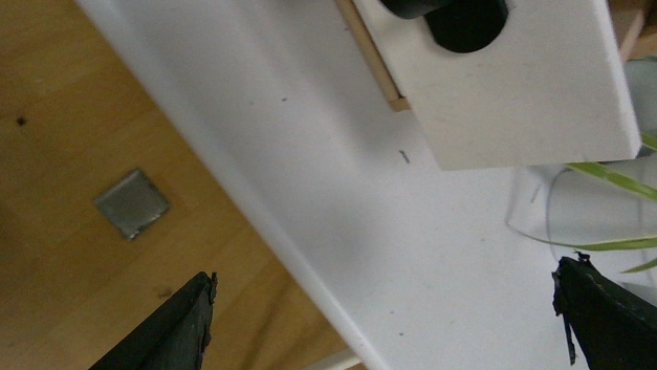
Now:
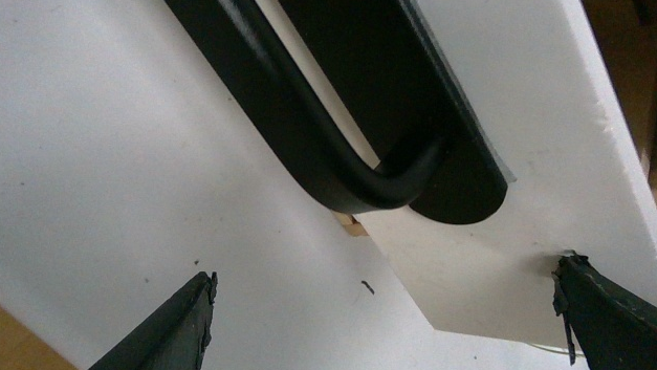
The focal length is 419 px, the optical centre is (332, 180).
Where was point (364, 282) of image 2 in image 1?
[401, 152]
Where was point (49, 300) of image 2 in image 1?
[191, 98]
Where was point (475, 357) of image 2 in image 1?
[482, 240]
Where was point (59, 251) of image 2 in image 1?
[197, 65]
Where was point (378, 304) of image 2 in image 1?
[412, 173]
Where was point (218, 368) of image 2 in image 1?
[296, 183]
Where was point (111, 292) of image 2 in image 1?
[229, 105]
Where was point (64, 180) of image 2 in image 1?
[201, 14]
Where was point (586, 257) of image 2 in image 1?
moved
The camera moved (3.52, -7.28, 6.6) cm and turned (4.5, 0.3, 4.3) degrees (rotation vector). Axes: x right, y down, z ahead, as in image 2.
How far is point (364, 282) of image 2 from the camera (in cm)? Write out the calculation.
In image 1: (401, 152)
Lens distortion: small
With the camera's turn undone = (401, 152) rotated by (-4.5, -0.3, -4.3) degrees = (398, 180)
Disparity in y = 180 − 282 = -102 px
Pixels from centre = 180 − 180 = 0 px
Depth = (focal length × move down − pixels from centre × move ahead) / disparity = (419 × (-7.28) − 0 × 6.6) / (-102) = (-3050.32 − 0) / (-102) = -3050.32 / (-102) = 29.9 cm
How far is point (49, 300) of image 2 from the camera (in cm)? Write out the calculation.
In image 1: (191, 98)
Lens distortion: small
With the camera's turn undone = (191, 98) rotated by (-4.5, -0.3, -4.3) degrees = (186, 142)
Disparity in y = 142 − 300 = -158 px
Pixels from centre = 142 − 180 = -38 px
Depth = (focal length × move down − pixels from centre × move ahead) / disparity = (419 × (-7.28) − (-38) × 6.6) / (-158) = (-3050.32 − (-250.8)) / (-158) = -2799.52 / (-158) = 17.7 cm
